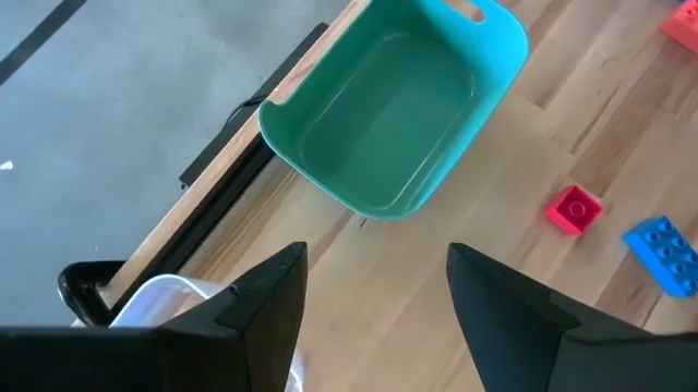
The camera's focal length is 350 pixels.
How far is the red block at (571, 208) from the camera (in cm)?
30.1
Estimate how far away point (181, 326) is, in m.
0.059
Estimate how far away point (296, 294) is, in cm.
9.1
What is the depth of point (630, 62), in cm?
35.4
